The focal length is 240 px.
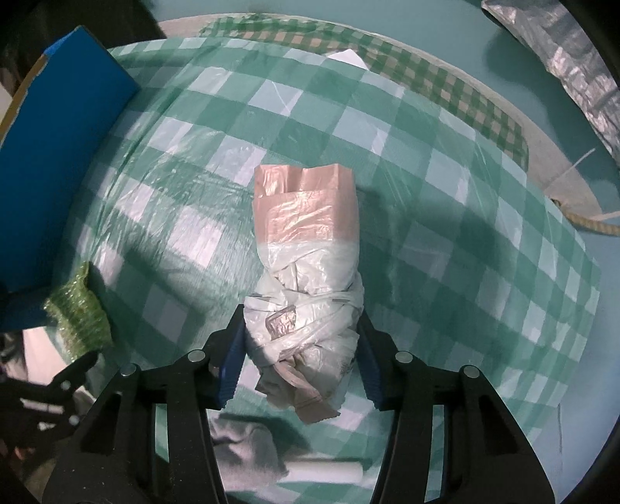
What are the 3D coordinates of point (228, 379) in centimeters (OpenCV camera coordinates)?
(-2.5, 4.4, 7.1)

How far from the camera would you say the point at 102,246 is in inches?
5.88

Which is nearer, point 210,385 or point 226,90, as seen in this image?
point 210,385

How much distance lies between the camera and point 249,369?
0.14 meters

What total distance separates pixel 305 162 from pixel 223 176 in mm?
55

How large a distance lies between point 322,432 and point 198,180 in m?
0.19

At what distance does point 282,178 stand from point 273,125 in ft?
0.24

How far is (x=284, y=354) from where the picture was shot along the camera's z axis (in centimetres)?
8.3

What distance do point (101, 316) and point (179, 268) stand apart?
3.45 inches

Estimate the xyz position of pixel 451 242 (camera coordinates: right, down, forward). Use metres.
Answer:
(0.100, -0.005, 0.136)

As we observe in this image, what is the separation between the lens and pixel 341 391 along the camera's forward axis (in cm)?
8.4

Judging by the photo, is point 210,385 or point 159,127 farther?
point 159,127

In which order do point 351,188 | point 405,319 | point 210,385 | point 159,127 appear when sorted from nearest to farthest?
point 210,385 < point 351,188 < point 405,319 < point 159,127

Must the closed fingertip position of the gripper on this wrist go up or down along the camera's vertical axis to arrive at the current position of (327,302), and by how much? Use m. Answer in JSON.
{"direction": "up", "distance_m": 0.018}

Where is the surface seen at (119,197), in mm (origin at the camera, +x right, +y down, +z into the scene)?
(-148, -44, 152)

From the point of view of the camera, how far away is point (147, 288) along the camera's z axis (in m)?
0.14

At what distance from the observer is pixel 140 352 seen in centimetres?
14.1

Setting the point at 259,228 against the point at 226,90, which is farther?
the point at 226,90

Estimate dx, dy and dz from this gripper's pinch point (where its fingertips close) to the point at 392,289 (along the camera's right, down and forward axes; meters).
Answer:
(0.055, -0.013, 0.007)

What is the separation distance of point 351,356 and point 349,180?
2.80 inches

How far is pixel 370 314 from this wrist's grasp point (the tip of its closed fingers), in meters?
0.04

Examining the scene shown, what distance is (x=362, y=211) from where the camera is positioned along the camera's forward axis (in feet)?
0.46

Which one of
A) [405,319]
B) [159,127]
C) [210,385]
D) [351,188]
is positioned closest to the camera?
[210,385]

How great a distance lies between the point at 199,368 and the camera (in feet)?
0.22

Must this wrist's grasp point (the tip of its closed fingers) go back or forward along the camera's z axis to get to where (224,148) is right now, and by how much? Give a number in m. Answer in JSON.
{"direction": "forward", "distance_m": 0.020}

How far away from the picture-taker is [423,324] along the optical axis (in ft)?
0.44
